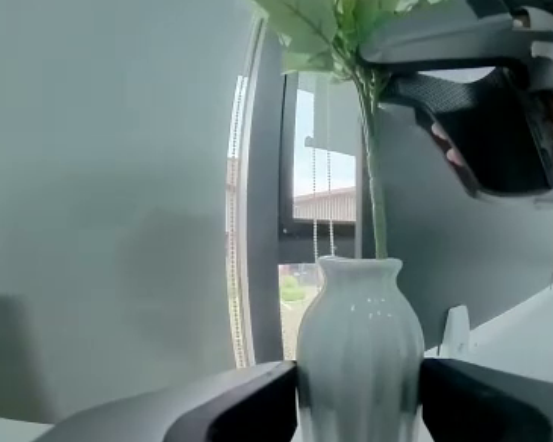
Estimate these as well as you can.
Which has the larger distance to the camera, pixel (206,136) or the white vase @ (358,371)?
pixel (206,136)

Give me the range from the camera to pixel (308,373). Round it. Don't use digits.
nine centimetres

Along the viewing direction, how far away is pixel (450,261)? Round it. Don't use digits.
nineteen centimetres

